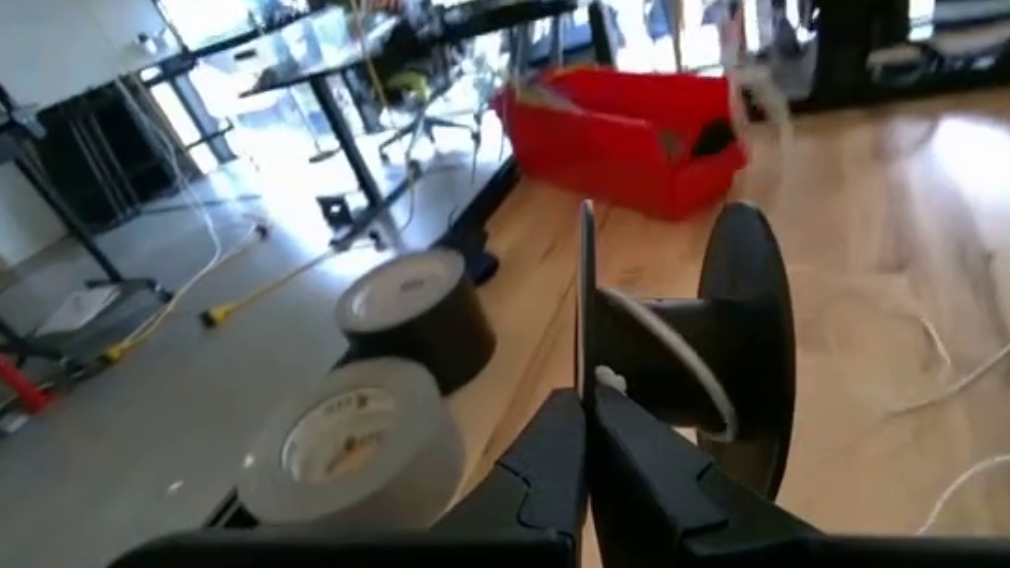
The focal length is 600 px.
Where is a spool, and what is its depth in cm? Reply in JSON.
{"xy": [409, 310], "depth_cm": 43.7}
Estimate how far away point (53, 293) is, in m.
3.264
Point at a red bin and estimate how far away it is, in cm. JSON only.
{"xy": [589, 146], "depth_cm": 59.1}
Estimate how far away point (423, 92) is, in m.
3.454
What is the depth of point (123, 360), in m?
2.633
